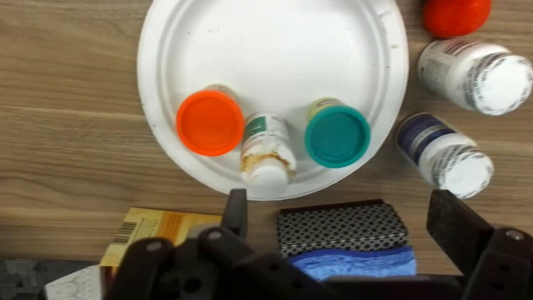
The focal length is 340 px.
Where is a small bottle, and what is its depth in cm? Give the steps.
Position in the image: (268, 145)
Edges: (241, 151), (294, 155)
Apparent size = √((294 - 241)² + (155 - 151)²) = 53 px
True size ≈ 3.9 cm
Distance from the camera = focal length × true size / apparent size = 340 × 3.9 / 53 = 25.0 cm
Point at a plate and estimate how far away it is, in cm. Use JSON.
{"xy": [278, 40], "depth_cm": 28.3}
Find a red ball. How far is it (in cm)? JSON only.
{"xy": [459, 9], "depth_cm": 24.0}
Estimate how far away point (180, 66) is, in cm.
28.6
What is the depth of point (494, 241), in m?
0.11
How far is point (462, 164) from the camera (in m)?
0.25
